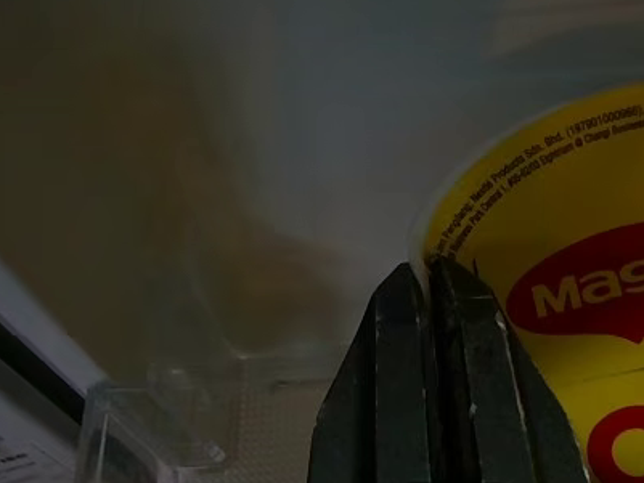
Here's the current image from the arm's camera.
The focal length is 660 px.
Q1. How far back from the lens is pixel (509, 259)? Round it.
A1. About 0.11 metres from the camera.

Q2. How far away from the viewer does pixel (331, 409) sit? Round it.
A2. Estimated at 0.08 metres.

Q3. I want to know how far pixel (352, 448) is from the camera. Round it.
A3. Close to 0.07 metres.

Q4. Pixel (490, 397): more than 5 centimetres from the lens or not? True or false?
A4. True

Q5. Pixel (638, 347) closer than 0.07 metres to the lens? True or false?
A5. False

